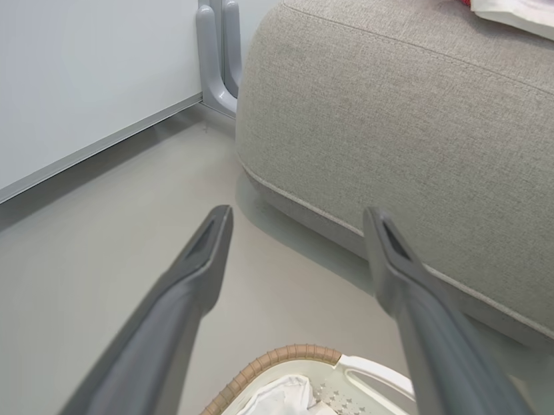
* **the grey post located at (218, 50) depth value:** 615 mm
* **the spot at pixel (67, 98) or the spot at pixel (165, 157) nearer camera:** The spot at pixel (67, 98)
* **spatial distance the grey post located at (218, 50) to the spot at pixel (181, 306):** 637 mm
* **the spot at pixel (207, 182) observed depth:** 594 mm
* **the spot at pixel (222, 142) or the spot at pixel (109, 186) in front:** The spot at pixel (109, 186)
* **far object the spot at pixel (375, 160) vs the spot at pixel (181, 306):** The spot at pixel (375, 160)
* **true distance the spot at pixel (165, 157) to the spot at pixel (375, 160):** 438 mm
